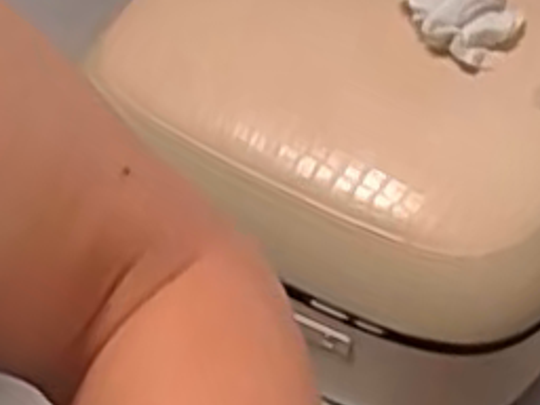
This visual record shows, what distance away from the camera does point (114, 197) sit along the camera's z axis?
342mm

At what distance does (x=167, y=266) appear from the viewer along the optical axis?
0.346 meters

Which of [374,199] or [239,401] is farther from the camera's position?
[374,199]

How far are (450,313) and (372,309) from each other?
56 millimetres

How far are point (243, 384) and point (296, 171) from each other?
0.486 m

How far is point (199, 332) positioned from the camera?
343 mm

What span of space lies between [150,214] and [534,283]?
19.27 inches

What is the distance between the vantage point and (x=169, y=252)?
34.8 centimetres

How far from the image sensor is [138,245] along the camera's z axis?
0.343m

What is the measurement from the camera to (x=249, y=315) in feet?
1.149

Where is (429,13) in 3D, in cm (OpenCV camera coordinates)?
(11.4, -13.6, 84.6)

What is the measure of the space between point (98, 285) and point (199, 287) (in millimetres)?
30

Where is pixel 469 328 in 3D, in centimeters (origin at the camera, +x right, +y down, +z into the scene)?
(13.5, 8.5, 80.5)

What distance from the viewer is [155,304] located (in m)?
0.343

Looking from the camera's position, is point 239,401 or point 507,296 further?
point 507,296

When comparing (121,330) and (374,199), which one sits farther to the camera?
(374,199)

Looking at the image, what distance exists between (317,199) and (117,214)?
0.480 meters

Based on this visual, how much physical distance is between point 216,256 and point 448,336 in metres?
0.482

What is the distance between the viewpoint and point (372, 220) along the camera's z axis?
0.803 meters

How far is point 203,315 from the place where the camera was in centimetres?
34.5

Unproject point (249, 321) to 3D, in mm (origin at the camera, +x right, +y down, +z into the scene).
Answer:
(-6, 34, 349)
